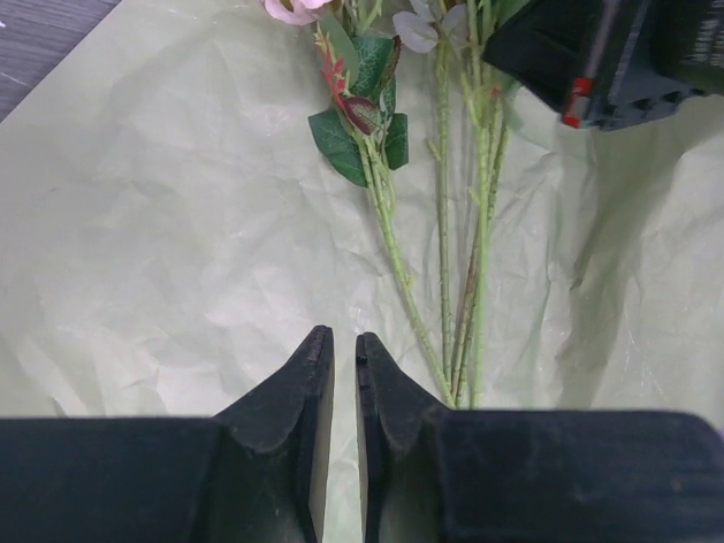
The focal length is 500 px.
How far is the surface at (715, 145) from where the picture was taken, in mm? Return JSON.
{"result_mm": 326}

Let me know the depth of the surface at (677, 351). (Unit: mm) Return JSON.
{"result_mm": 396}

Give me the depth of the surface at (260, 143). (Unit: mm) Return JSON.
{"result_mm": 282}

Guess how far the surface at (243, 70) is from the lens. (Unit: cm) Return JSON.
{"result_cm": 27.0}

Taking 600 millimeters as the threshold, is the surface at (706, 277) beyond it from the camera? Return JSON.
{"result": false}

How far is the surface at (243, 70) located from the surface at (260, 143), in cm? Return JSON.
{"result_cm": 3.9}

